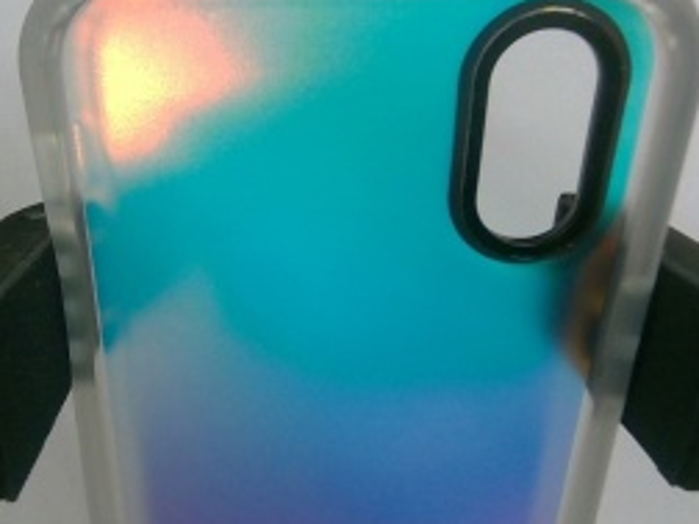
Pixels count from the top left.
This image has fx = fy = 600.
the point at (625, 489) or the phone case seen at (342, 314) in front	The phone case seen at (342, 314).
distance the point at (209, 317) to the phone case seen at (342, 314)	1.8 centimetres.
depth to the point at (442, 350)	8.2 centimetres.
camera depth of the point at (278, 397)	8.4 centimetres.
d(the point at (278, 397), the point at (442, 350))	2.3 centimetres.
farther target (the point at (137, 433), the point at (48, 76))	The point at (137, 433).
